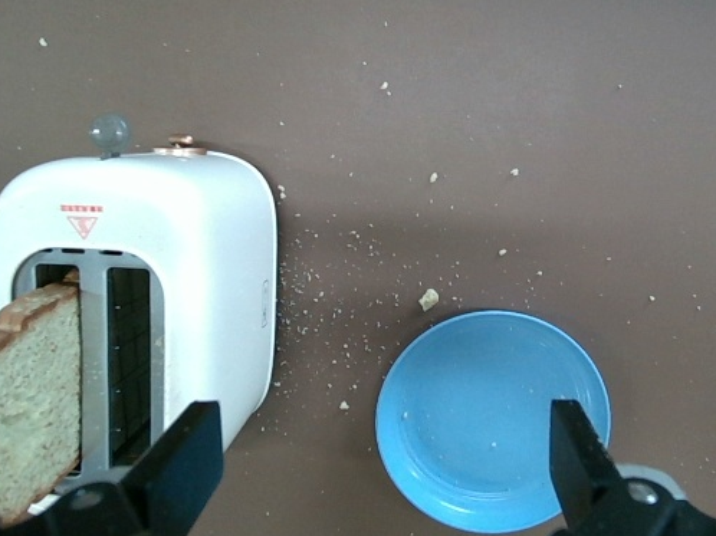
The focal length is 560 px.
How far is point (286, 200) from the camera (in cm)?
47.2
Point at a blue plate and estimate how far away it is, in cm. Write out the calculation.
Location: (489, 417)
Endpoints: (424, 512), (556, 327)
Size in the image = sqrt((556 - 424)^2 + (512 - 327)^2) = 227 px
Actual size: about 19.7 cm
Distance = focal length * actual size / size in the image = 560 * 19.7 / 227 = 48.6 cm
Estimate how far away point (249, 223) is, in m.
0.40
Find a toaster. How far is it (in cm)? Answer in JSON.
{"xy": [174, 266], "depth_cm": 31.5}
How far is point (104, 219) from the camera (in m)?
0.31
